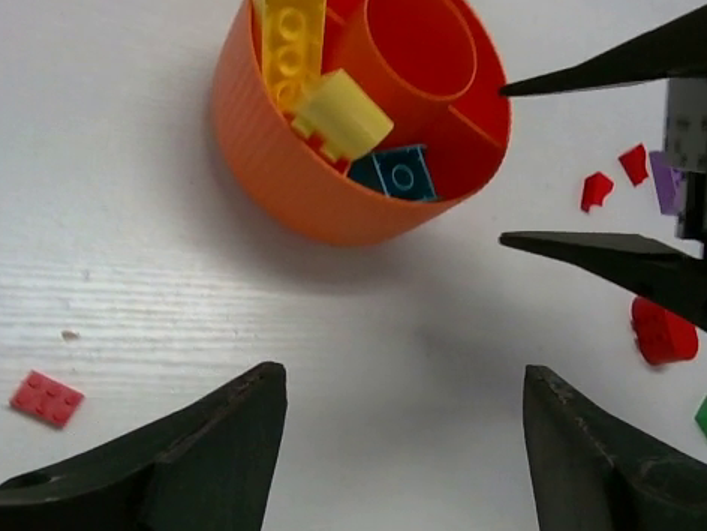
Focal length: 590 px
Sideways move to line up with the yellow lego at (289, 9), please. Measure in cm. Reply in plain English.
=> The left/right gap between the gripper fingers and the yellow lego at (289, 9) measures 5.5cm left.
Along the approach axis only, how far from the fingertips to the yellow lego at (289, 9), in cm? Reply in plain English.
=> The remaining forward travel before the fingers are even with the yellow lego at (289, 9) is 18.3cm.
